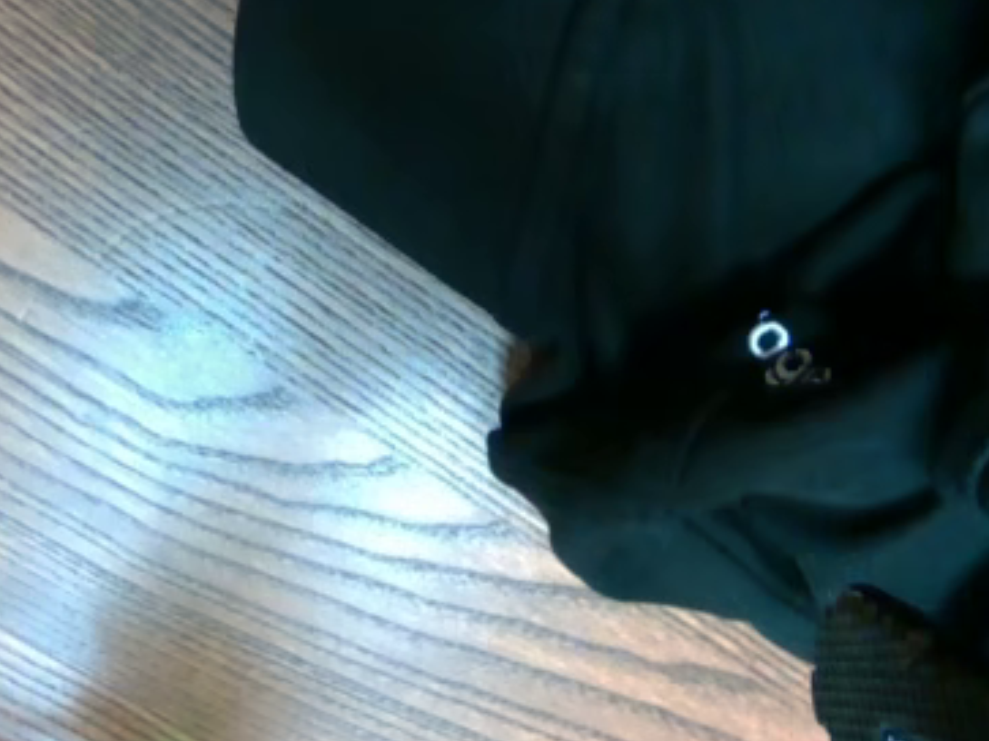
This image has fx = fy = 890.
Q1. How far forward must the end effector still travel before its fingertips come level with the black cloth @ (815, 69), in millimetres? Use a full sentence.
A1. Only counting the approach direction, the black cloth @ (815, 69) is forward of the fingertip plane by 78 mm.

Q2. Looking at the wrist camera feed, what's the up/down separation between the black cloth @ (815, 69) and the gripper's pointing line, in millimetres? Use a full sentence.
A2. Relative to where the jaws point in the wrist view, the black cloth @ (815, 69) is 43 mm up.

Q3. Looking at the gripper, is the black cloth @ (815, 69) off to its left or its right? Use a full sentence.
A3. To reach the black cloth @ (815, 69), the hand has to go right.

